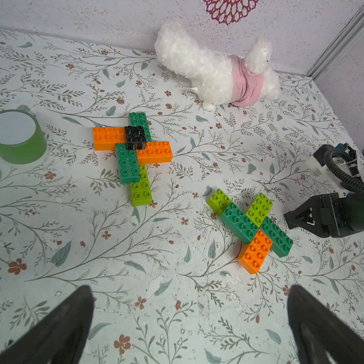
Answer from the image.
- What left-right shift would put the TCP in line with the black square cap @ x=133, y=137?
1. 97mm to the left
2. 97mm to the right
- 1
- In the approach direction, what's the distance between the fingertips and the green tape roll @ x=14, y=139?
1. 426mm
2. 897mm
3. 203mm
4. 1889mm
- 3
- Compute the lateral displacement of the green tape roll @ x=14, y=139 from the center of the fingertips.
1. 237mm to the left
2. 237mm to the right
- 1
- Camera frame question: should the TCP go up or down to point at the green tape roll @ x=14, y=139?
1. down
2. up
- 2
